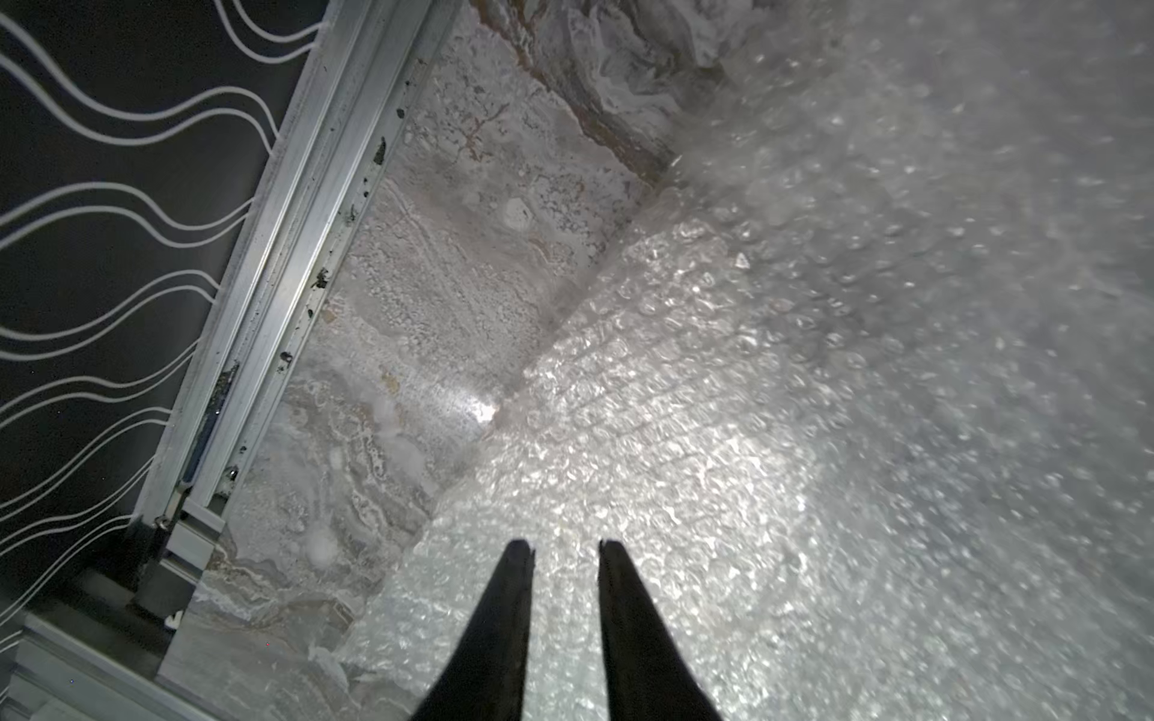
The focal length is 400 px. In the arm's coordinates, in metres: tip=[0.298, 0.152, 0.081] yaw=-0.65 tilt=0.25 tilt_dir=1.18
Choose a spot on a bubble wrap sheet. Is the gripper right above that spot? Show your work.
Bubble wrap sheet: at (835, 394)
Where the gripper would land: (582, 431)
Gap right in the picture ≈ 0.095 m
Gap up in the picture ≈ 0.020 m
Picture right, in the arm's axes = (cos(yaw), sin(yaw)) = (cos(-0.65), sin(-0.65)) = (0.796, -0.605)
Picture up, in the arm's axes = (-sin(yaw), cos(yaw)) = (0.605, 0.796)
Move = gap right × picture right + gap up × picture up = 0.095 × (0.796, -0.605) + 0.020 × (0.605, 0.796) = (0.088, -0.042) m
Goal = tip + move = (0.298, 0.152) + (0.088, -0.042) = (0.386, 0.110) m
Length of the move = √(0.088² + (-0.042)²) = 0.098 m
Lined up (within 0.02 m)? 0.098 ≥ 0.02, so no
